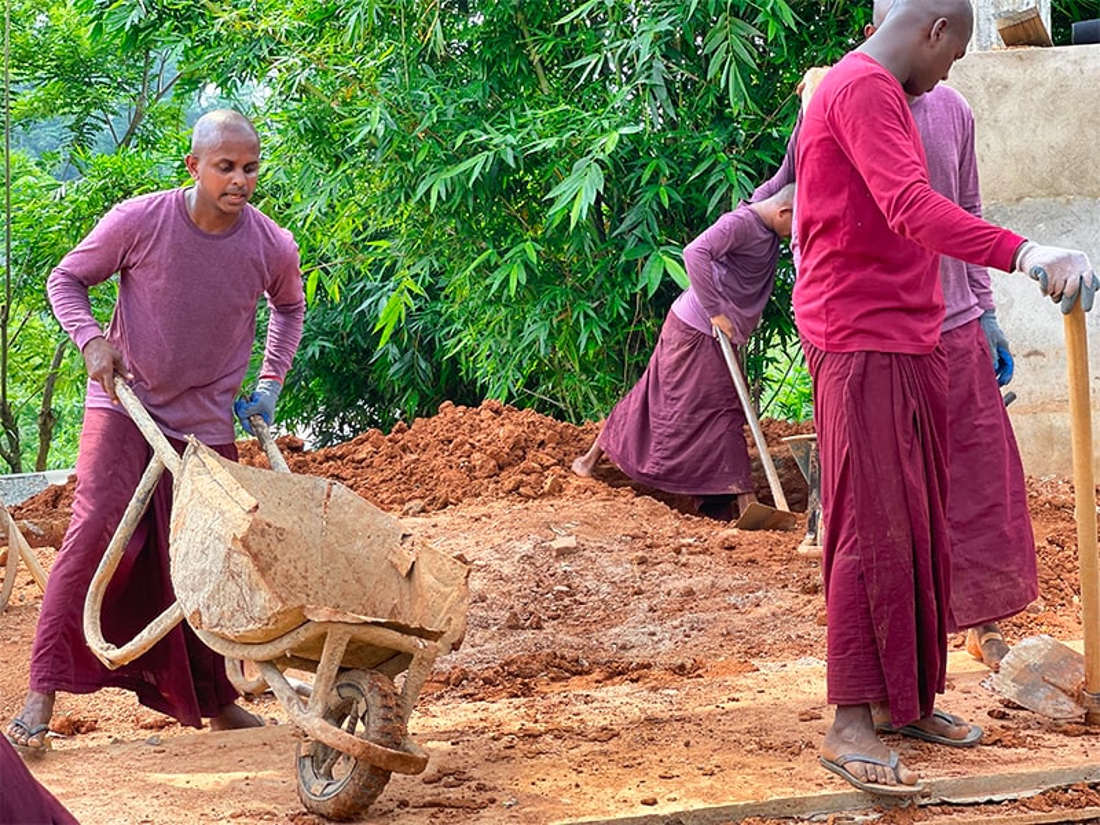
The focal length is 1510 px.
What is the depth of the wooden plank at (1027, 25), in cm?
733.8
